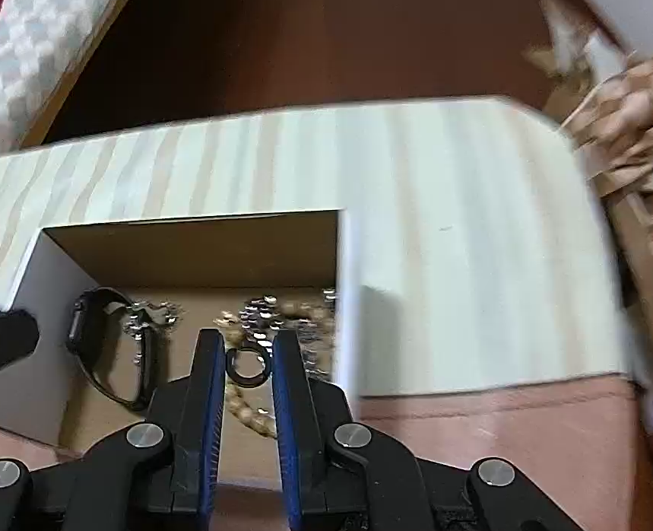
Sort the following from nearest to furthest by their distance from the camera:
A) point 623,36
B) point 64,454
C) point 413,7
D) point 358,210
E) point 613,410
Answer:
point 613,410 < point 64,454 < point 358,210 < point 623,36 < point 413,7

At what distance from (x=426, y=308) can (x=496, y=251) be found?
54 millimetres

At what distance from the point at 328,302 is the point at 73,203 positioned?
9.02 inches

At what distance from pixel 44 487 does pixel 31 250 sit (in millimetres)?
208

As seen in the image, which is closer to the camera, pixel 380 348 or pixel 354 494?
pixel 354 494

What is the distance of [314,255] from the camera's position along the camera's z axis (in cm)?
24.0

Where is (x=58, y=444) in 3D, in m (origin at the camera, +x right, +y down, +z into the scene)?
(-0.156, 0.113, 0.236)

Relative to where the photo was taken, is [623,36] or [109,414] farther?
[623,36]

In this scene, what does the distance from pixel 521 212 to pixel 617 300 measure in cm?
8.1

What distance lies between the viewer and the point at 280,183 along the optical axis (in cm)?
31.5

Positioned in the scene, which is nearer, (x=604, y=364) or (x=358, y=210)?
(x=604, y=364)

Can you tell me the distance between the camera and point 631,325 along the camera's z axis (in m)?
0.577

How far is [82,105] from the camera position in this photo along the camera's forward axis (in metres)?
1.158

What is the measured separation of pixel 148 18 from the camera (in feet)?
4.518

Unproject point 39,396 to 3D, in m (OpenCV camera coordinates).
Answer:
(-0.160, 0.079, 0.224)

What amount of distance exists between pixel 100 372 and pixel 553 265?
276 mm

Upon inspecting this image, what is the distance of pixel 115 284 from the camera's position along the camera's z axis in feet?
0.916

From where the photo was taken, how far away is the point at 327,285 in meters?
0.264

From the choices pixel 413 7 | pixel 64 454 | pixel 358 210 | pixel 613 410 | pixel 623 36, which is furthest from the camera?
pixel 413 7

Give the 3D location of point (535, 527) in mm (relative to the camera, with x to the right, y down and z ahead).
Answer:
(33, 39, 57)

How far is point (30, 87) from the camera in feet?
1.635

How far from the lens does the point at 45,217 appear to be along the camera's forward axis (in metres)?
0.335

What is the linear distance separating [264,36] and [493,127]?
42.19 inches
